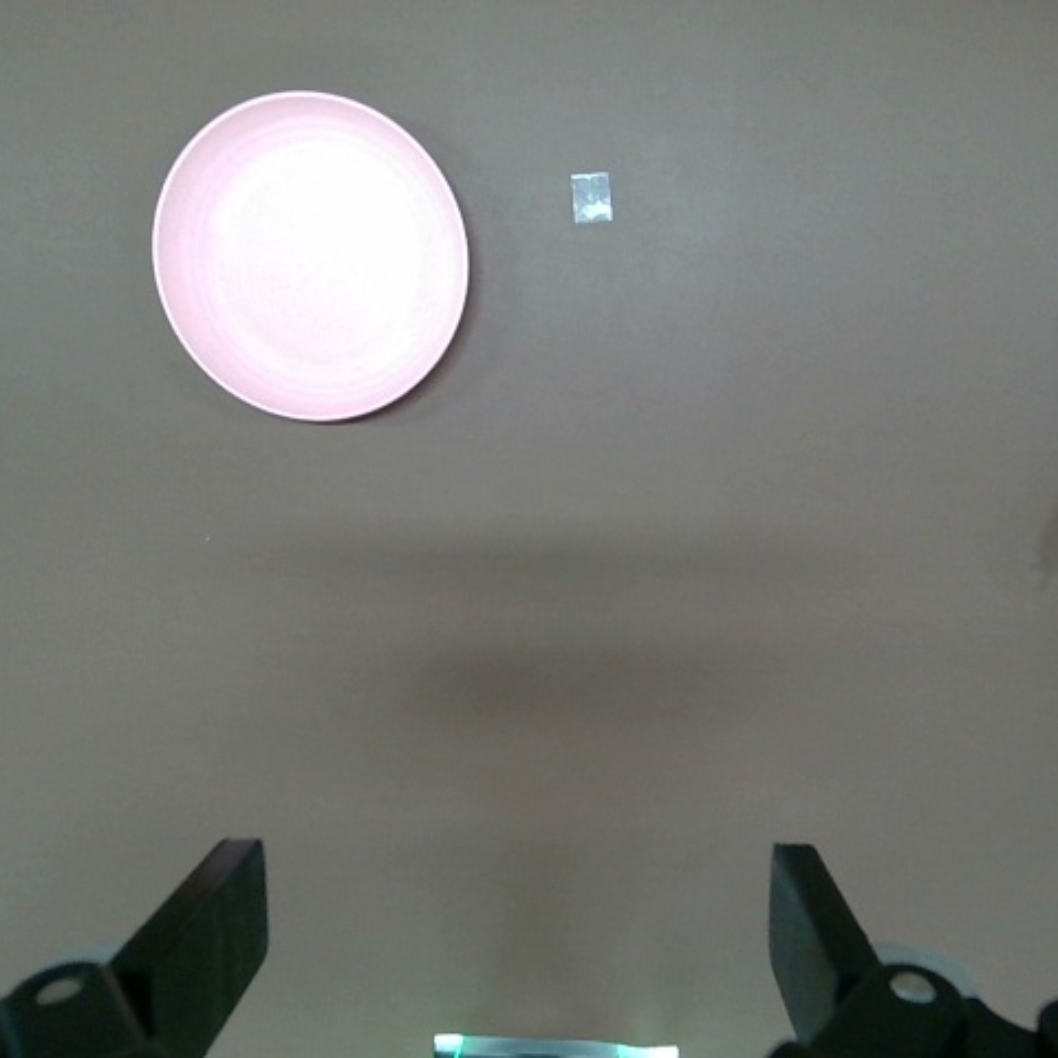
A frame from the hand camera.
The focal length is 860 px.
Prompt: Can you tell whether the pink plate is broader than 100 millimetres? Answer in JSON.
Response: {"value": true}

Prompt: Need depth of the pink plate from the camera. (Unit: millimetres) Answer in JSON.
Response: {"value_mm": 550}

